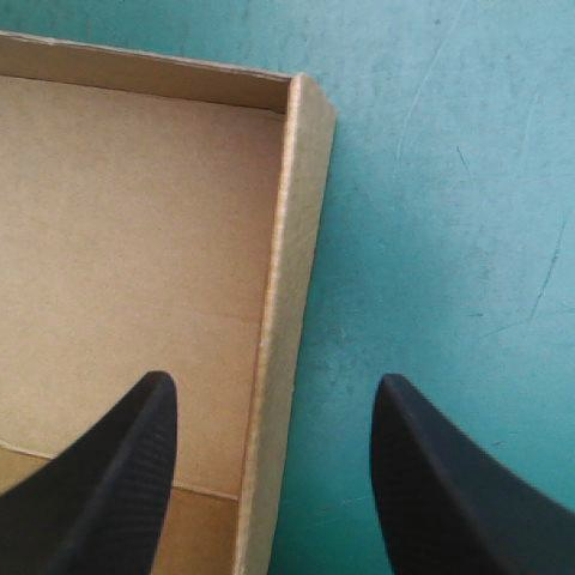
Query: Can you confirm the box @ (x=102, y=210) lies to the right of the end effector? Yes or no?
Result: no
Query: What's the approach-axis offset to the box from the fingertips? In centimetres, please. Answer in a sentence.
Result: The gripper's remaining advance to be level with the box is 15.4 centimetres.
